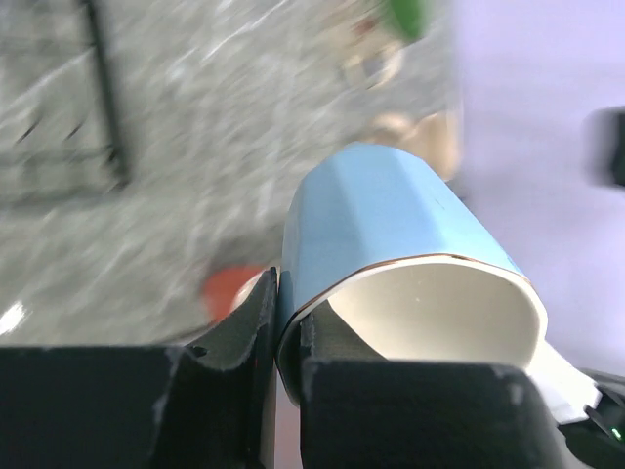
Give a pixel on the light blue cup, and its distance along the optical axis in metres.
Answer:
(391, 230), 0.110 metres

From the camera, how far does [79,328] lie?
0.372 m

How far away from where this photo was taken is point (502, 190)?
2.630ft

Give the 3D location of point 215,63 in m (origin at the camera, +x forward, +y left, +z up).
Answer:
(0.445, 0.112, 0.204)

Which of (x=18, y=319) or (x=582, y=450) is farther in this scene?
(x=582, y=450)

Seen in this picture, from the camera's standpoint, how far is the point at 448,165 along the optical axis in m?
0.530

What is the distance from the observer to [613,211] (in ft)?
2.170

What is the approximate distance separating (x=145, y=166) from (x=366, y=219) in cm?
35.0

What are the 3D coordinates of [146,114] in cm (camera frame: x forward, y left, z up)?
(40.0, 17.3, 12.9)

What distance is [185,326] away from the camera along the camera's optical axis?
441 mm

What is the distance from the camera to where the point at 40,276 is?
1.144ft

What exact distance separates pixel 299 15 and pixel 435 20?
344 millimetres

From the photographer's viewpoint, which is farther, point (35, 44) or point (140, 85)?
point (140, 85)

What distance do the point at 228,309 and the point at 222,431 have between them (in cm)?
33.5

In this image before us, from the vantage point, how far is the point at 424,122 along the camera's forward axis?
49.1cm

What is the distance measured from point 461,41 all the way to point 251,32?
1.774 ft

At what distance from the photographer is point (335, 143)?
1.886 feet

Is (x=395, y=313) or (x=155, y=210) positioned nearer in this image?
(x=395, y=313)
